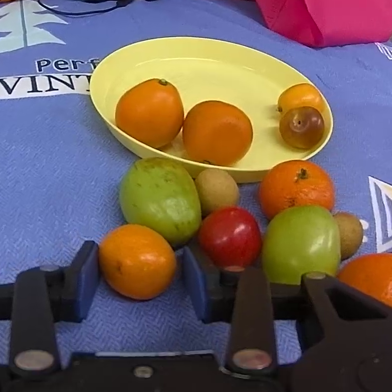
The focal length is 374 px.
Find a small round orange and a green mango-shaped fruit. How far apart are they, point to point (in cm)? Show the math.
Small round orange: pixel (136, 260), depth ≈ 14.2 cm
Green mango-shaped fruit: pixel (159, 200), depth ≈ 17.0 cm
Gap across the image ≈ 2.3 cm
Depth gap = 17.0 − 14.2 = 2.8 cm
Total distance = √(gap across the image² + depth gap²) = √(2.3² + 2.8²) = 3.6 cm
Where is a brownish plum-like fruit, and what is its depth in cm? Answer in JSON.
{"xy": [301, 127], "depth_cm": 23.5}
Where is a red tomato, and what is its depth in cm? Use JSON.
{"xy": [230, 235], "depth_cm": 15.7}
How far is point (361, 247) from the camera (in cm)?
17.5
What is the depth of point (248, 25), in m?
0.41
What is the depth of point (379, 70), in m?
0.38
